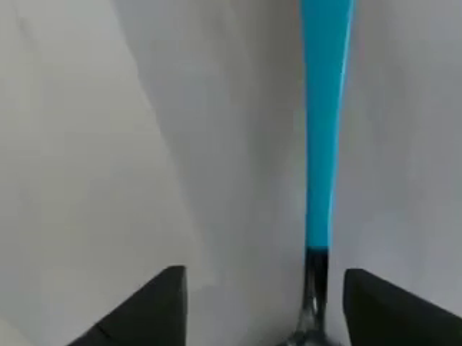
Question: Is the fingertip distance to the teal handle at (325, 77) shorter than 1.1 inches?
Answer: no

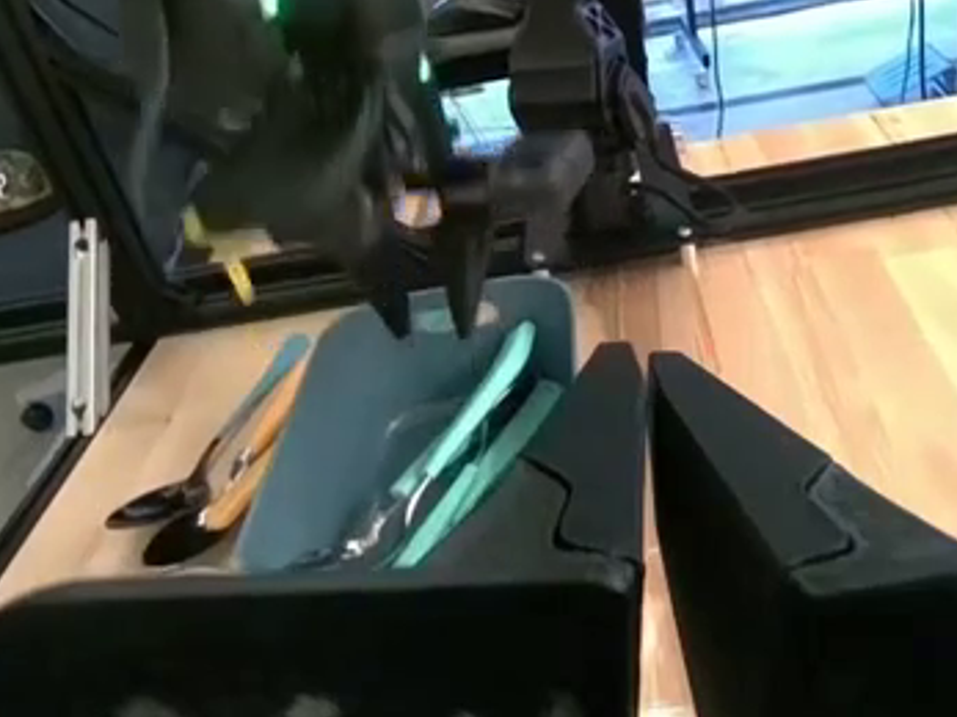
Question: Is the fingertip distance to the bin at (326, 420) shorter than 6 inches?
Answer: no

